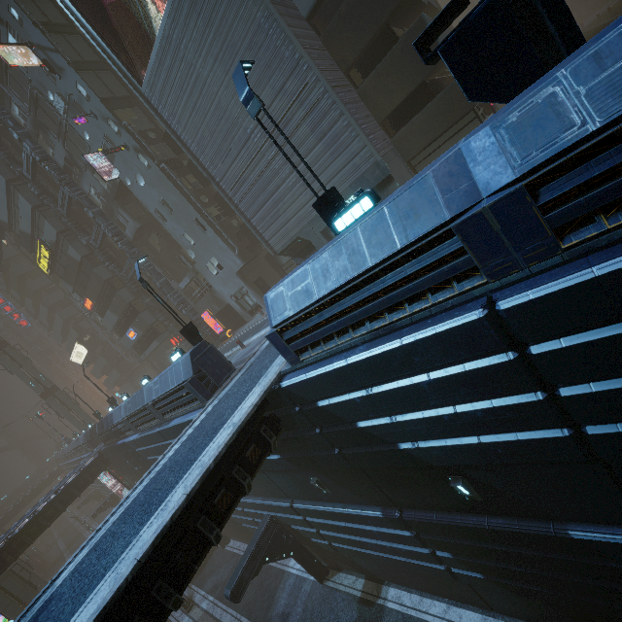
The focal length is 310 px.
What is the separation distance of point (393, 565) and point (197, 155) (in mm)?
23411

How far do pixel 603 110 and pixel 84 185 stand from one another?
36077 mm

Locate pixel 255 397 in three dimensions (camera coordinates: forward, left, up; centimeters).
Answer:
(897, 161, -248)

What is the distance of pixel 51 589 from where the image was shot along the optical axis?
25.2 feet

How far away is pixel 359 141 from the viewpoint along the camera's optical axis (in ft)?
48.2

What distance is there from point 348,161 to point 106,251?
88.6ft

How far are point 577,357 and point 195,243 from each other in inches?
1036

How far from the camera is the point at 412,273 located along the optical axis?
5.77 m

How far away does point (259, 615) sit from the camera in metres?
18.0

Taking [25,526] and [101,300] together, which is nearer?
[25,526]

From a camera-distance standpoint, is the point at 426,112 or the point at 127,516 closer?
the point at 127,516

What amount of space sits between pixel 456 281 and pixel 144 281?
1413 centimetres

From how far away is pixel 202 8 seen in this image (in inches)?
571

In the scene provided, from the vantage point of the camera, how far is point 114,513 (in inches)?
365

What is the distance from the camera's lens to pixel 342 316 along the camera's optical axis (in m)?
7.07

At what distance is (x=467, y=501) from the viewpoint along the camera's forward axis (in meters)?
8.26

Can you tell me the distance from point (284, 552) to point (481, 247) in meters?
18.1

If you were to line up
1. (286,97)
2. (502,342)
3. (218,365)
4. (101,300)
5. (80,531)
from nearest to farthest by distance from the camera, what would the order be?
(502,342) < (218,365) < (286,97) < (101,300) < (80,531)

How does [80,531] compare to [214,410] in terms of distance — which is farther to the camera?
[80,531]

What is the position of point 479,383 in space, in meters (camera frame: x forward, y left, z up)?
(5.70, -3.09, -1.33)

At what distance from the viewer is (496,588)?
9.78 metres

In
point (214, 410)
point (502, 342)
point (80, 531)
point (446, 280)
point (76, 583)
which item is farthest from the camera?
point (80, 531)

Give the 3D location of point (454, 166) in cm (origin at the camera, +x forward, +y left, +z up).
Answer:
(497, -229, 231)
